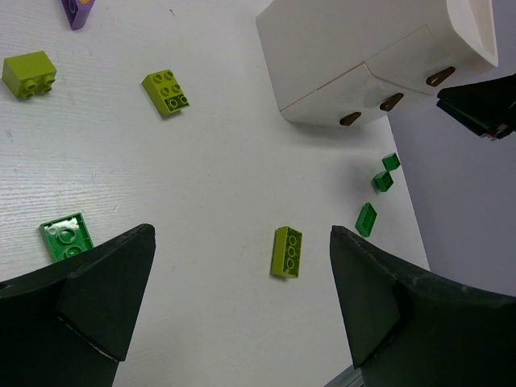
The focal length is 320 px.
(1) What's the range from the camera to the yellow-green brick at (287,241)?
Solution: Roughly 42.7 centimeters.
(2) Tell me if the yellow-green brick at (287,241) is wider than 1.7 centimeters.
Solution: yes
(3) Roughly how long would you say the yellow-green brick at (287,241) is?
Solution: About 6.7 centimeters.
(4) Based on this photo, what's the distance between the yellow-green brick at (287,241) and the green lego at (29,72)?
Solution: Close to 32.9 centimeters.
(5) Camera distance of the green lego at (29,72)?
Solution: About 25.8 centimeters from the camera.
